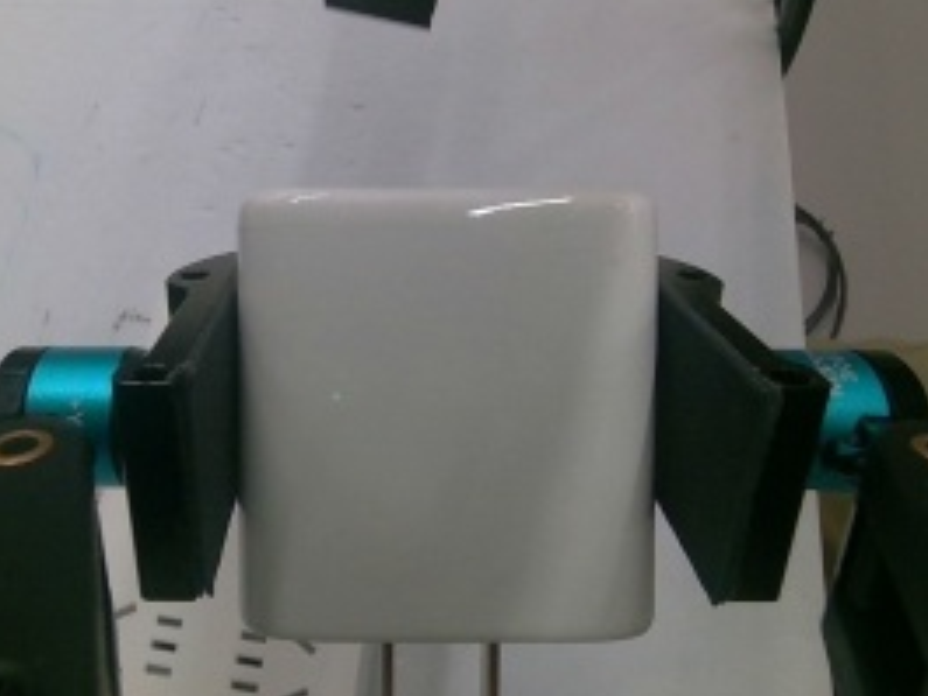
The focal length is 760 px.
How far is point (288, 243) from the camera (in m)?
0.073
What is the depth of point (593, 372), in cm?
7.3
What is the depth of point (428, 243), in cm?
7.2
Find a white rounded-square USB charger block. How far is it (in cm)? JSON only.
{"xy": [446, 309], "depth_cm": 7.2}
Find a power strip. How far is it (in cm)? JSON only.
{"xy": [211, 673], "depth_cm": 20.7}
